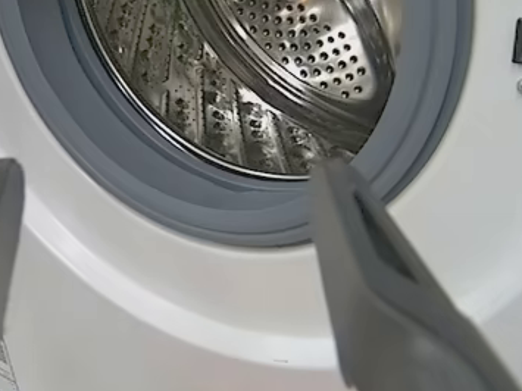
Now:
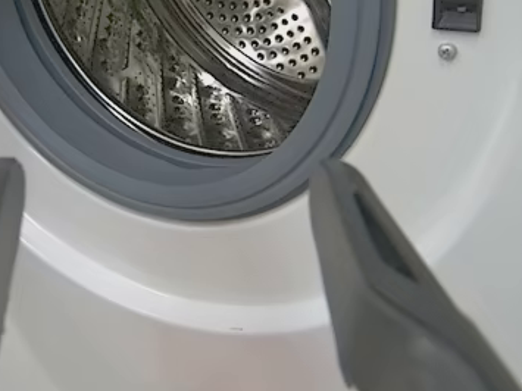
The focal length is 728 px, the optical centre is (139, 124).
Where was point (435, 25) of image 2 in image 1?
[516, 58]
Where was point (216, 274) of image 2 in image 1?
[261, 302]
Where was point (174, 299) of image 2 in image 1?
[214, 324]
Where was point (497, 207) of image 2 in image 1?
out of view
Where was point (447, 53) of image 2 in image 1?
out of view
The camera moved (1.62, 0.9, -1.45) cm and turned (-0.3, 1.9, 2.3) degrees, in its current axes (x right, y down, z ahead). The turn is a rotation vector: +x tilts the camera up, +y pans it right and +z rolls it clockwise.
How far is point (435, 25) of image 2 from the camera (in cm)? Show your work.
In image 1: (516, 58)
Lens distortion: small
Corrected for the turn = (516, 58) rotated by (0.3, -1.9, -2.3) degrees = (483, 41)
Shift in x = 483 - 435 = 48 px
Pixels from centre = 483 - 139 = 344 px
Depth = (focal length * move right - pixels from centre * move ahead) / shift = (728 * 1.62 - 344 * (-1.45)) / 48 = (1179.36 - (-498.8)) / 48 = 1678.16 / 48 = 35.0 cm
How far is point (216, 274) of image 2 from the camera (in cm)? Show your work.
In image 1: (261, 302)
Lens distortion: small
Corrected for the turn = (261, 302) rotated by (0.3, -1.9, -2.3) degrees = (243, 293)
Shift in x = 243 - 216 = 27 px
Pixels from centre = 243 - 139 = 104 px
Depth = (focal length * move right - pixels from centre * move ahead) / shift = (728 * 1.62 - 104 * (-1.45)) / 27 = (1179.36 - (-150.8)) / 27 = 1330.16 / 27 = 49.3 cm
